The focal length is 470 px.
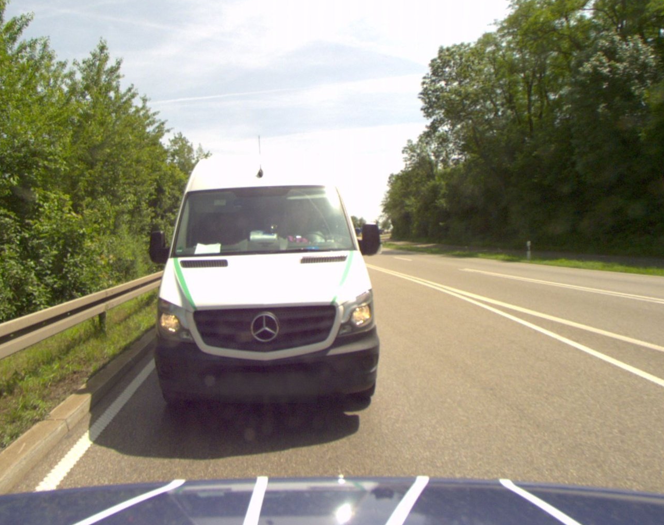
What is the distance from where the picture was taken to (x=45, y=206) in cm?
952

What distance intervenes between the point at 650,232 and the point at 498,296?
81.0ft

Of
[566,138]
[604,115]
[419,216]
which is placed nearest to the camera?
[604,115]

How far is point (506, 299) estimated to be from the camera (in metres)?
12.1

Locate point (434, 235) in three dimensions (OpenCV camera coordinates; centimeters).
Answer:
(1314, -384, 6693)

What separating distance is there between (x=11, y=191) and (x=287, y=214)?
7.45 metres

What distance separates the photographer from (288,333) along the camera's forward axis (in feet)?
11.7

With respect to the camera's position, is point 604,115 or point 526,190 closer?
point 604,115

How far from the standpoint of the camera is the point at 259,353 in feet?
11.3

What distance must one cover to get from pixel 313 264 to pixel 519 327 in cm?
553

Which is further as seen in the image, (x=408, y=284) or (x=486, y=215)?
(x=486, y=215)

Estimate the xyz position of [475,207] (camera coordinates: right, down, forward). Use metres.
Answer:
(15.29, -6.22, 55.51)

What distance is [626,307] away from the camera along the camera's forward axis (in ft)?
35.2

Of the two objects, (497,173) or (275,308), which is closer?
(275,308)

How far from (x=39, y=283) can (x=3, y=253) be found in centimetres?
91

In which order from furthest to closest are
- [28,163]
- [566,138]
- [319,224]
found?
[566,138] → [28,163] → [319,224]

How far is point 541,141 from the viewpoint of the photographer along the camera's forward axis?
37520mm

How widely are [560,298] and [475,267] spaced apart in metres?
10.2

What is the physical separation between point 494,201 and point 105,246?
1639 inches

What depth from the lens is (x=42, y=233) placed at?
9.30 metres

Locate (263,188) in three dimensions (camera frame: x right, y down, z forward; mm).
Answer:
(-781, -802, 4991)

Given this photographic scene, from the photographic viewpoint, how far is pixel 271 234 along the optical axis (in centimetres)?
568

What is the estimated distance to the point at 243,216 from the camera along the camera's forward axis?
5698 millimetres
